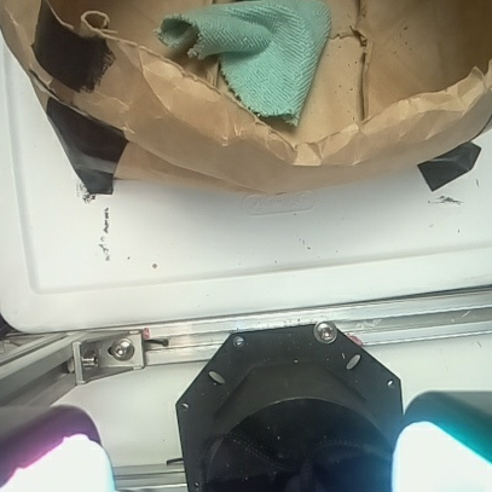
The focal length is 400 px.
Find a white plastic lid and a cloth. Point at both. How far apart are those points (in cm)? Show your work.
White plastic lid: pixel (267, 254), depth ≈ 27.4 cm
Cloth: pixel (262, 38), depth ≈ 23.1 cm
Offset across the image ≈ 12.6 cm
Depth offset = 27.4 - 23.1 = 4.3 cm
Total distance = √(offset across the image² + depth offset²) = √(12.6² + 4.3²) = 13.3 cm
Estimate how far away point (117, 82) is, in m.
0.15
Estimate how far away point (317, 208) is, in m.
0.27
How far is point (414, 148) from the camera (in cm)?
16.1
